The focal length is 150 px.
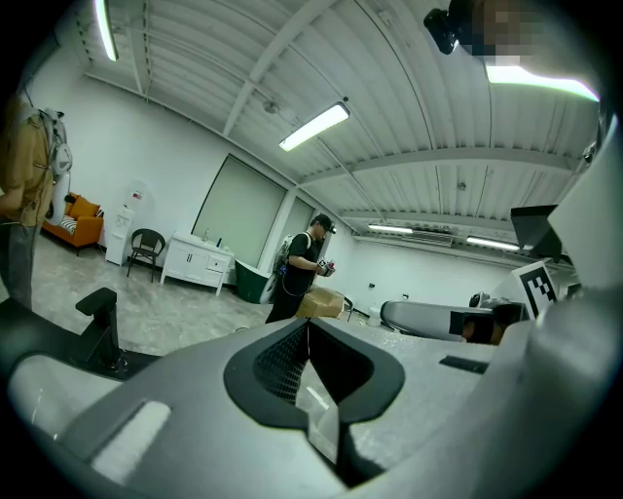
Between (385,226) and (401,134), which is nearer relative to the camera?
(401,134)

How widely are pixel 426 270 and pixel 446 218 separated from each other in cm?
189.8

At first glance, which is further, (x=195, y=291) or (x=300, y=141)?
(x=195, y=291)

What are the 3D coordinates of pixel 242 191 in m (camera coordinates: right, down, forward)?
(-1.438, -1.177, 2.866)

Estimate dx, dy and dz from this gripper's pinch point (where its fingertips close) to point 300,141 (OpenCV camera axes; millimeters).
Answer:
(-148, -1480, 1641)

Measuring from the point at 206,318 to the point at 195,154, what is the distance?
9.096 ft

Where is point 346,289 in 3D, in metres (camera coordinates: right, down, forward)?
(1.322, 1.610, 5.301)

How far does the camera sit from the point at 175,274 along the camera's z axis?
69.70 inches

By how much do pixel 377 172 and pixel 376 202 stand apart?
1.066 meters

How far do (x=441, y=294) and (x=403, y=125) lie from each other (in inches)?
166.94

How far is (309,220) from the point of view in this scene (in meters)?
4.210

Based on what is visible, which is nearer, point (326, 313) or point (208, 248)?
point (208, 248)

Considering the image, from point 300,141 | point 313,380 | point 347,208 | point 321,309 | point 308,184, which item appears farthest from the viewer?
point 347,208

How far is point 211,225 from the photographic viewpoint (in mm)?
2556

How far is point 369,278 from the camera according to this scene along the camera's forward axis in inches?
190.56

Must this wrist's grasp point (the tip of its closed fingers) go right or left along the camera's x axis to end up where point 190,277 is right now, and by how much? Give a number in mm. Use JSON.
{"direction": "left", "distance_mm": 1910}

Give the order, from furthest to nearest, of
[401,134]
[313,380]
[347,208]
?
[347,208] > [401,134] > [313,380]

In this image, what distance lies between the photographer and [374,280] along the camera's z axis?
470.5cm

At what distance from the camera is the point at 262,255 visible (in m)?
3.385

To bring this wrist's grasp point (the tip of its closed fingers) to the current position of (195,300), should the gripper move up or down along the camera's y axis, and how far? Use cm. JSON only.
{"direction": "down", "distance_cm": 74.3}

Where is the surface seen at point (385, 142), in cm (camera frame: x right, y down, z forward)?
(101.8, -140.9, 162.3)

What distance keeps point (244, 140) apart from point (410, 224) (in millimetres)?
4427

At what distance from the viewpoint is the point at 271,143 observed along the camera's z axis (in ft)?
7.886

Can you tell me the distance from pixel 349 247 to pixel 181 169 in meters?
5.391

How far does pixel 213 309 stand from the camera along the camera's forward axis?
181.8 cm

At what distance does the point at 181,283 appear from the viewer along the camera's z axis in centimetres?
201.6

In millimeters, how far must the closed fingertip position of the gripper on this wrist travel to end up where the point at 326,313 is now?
2935
